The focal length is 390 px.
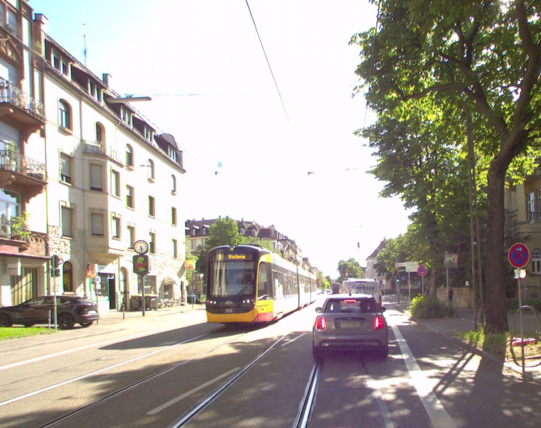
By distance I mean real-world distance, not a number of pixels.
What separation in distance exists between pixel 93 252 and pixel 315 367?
1027 inches

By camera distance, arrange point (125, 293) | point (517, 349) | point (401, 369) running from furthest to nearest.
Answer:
point (125, 293), point (517, 349), point (401, 369)

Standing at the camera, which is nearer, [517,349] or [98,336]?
[517,349]

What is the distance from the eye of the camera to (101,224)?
3084cm

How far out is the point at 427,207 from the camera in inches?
699

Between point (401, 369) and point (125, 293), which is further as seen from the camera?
point (125, 293)

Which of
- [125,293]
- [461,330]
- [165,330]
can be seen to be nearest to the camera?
[461,330]

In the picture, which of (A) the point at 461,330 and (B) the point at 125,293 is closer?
(A) the point at 461,330

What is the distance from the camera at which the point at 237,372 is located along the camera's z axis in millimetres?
7225

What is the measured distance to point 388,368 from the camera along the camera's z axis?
6821 millimetres

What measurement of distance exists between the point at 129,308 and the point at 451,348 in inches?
1196

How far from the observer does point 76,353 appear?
37.9 ft

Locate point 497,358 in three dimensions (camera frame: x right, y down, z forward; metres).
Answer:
(5.03, 3.10, 7.47)

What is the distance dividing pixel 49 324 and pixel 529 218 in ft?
100.0

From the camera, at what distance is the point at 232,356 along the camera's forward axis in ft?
30.0

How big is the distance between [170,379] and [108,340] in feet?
29.4

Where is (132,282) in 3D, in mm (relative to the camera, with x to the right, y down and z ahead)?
(-11283, 5946, 35483)

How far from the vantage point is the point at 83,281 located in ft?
96.2

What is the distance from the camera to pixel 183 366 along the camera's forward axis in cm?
827

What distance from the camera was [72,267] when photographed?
28.7 metres

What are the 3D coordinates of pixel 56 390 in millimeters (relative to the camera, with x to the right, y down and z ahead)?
(-3427, 2885, 6779)

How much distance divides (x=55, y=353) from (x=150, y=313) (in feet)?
65.1

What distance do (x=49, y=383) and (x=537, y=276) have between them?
1071 inches
